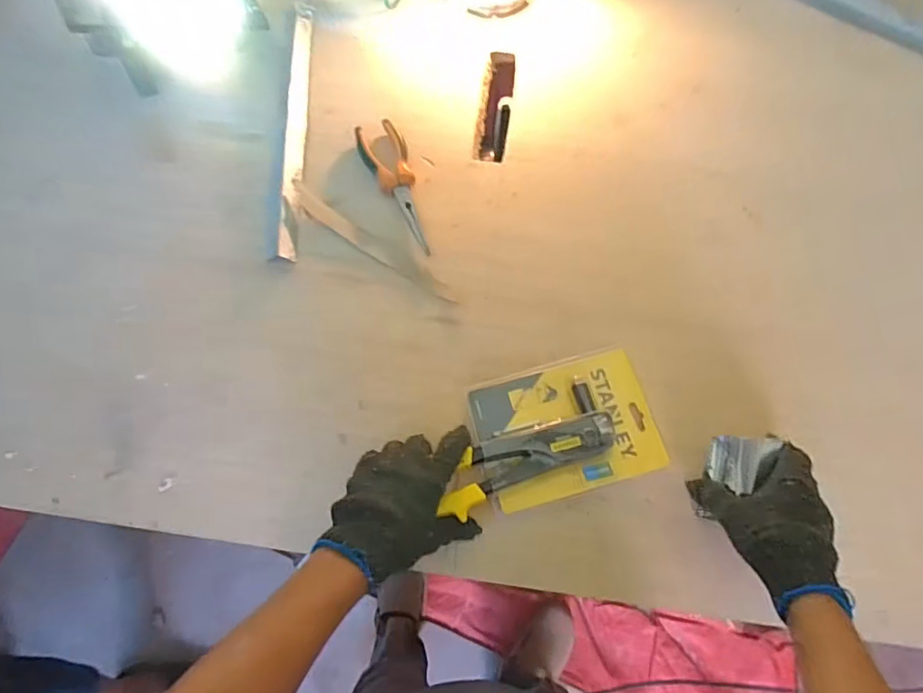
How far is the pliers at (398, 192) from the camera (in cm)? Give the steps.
Opposite edges: (354, 131), (430, 250)
Physical size parallel to the image plane ≈ 17.1 cm
Size in pixels = √((430 - 354)² + (250 - 131)²) = 141 px
Focal length ≈ 550 px
Depth = focal length × physical size / size in pixels = 550 × 17.1 / 141 = 66.7 cm
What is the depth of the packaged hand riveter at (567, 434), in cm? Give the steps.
Opposite edges: (438, 508), (662, 441)
Physical size parallel to the image plane ≈ 24.2 cm
Size in pixels = √((662 - 438)² + (508 - 441)²) = 234 px
Depth = focal length × physical size / size in pixels = 550 × 24.2 / 234 = 56.9 cm
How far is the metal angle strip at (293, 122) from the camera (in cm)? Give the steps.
Opposite edges: (305, 11), (285, 259)
Physical size parallel to the image plane ≈ 31.7 cm
Size in pixels = √((305 - 285)² + (259 - 11)²) = 249 px
Depth = focal length × physical size / size in pixels = 550 × 31.7 / 249 = 70.0 cm
